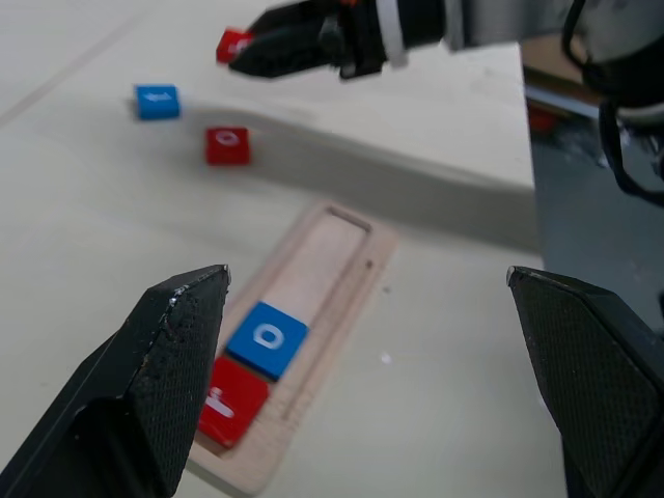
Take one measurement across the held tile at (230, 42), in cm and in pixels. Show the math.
Real span: about 2.7 cm
Opposite edges: (216, 57), (243, 30)
Span in pixels = sqrt((243 - 216)^2 + (57 - 30)^2) = 38 px
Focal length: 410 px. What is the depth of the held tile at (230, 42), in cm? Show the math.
Distance from the camera = focal length * real span / span in pixels = 410 * 2.7 / 38 = 29.1 cm
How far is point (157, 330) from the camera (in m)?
0.07
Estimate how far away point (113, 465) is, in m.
0.06
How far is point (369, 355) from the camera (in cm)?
21.9
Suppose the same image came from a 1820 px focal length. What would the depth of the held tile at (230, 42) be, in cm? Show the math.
Distance from the camera = focal length * real span / span in pixels = 1820 * 2.7 / 38 = 129.3 cm
